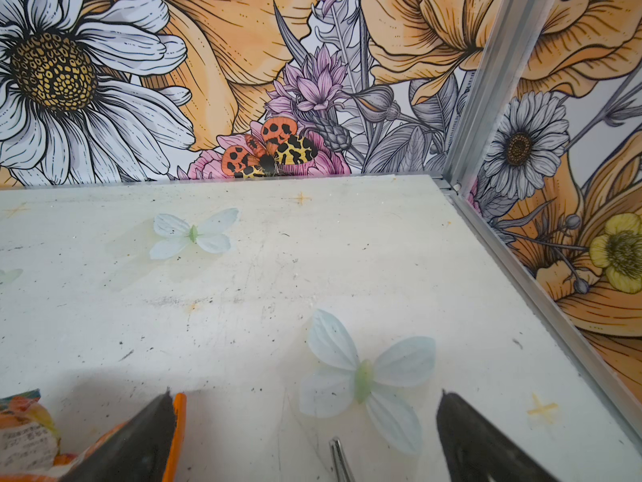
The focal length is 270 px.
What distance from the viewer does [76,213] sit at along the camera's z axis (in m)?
0.34

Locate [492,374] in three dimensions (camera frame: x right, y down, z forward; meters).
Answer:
(0.131, 0.096, 0.209)

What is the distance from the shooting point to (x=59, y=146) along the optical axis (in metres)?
0.38

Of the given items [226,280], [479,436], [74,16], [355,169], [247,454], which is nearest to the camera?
[479,436]

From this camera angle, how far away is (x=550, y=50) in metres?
0.33

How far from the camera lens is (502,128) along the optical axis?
39.7 cm

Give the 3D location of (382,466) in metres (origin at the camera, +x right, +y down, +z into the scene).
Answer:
(0.038, 0.131, 0.163)

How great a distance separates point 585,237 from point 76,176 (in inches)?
26.70

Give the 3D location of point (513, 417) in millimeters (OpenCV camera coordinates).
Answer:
(133, 114, 188)

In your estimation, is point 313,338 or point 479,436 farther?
point 313,338

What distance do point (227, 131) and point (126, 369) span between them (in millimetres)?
320

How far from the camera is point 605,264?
0.28 meters

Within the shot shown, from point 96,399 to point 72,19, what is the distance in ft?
1.26

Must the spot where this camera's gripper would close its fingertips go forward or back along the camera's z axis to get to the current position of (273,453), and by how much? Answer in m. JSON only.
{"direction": "forward", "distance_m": 0.073}

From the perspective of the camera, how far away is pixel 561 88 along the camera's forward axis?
0.32 metres

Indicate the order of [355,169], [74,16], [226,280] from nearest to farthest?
[226,280], [74,16], [355,169]

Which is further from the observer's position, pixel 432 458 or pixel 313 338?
pixel 313 338

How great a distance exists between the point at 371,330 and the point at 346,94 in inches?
12.18

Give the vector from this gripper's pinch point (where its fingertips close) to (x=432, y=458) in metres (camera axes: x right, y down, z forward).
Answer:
(0.076, 0.073, 0.077)

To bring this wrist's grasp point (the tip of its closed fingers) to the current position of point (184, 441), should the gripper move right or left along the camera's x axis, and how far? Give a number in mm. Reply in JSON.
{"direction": "left", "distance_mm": 83}

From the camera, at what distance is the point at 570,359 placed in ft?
0.73

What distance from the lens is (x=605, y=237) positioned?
276mm

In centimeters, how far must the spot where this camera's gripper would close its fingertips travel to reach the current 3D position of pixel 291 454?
10.3

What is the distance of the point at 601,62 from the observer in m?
0.28

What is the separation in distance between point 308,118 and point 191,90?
163mm

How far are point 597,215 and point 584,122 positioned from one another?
3.51 inches
